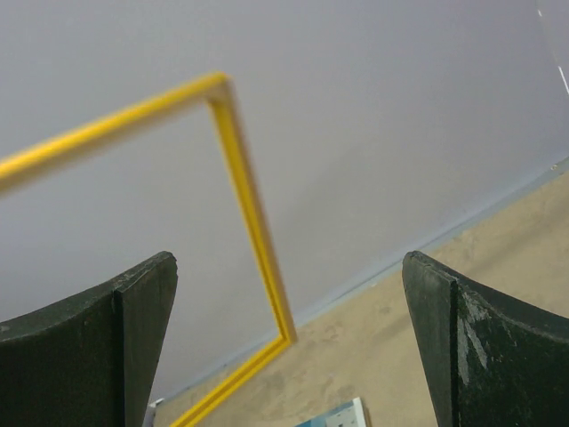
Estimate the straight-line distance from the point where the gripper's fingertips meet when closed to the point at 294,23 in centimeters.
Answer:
46.3

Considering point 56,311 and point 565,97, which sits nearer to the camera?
point 56,311

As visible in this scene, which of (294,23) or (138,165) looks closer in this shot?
(294,23)

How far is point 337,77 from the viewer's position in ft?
1.862

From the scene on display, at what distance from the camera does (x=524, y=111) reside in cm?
60.7

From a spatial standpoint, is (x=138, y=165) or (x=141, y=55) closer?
(x=141, y=55)

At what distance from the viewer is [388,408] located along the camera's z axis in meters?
0.601

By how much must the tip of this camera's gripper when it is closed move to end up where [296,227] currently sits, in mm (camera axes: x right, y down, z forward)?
(21, 8, 577)

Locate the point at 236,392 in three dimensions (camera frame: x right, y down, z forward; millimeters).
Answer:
(-108, 400, 854)

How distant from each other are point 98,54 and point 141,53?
5.9cm

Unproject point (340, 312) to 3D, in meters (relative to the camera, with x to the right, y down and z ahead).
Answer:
(0.117, 0.205, 0.790)

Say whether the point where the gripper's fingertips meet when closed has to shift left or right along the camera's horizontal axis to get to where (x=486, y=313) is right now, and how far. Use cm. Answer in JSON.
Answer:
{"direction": "right", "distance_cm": 4.4}

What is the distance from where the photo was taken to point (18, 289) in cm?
79.6

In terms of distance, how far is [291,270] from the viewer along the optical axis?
2.595 feet

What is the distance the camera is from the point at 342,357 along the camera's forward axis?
72.0cm

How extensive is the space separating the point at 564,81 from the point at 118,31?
0.651 metres

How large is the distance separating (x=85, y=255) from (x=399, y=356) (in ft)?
2.001

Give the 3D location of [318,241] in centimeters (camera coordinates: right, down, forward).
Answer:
(6.7, 5.5, 74.8)

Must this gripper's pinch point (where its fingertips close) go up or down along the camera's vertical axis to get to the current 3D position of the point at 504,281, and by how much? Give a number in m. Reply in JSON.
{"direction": "down", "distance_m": 0.090}

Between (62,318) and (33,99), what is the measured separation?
1.992 feet

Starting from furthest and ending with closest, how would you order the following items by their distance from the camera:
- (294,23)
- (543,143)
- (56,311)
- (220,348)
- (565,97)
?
(220,348) → (543,143) → (565,97) → (294,23) → (56,311)

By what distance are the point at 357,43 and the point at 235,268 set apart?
469mm

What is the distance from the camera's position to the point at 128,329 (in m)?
0.106

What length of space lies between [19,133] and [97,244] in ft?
0.758

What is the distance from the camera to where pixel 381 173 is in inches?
26.16

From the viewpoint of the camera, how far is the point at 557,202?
61.5 cm

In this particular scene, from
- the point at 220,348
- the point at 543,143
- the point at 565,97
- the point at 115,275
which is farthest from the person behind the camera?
the point at 220,348
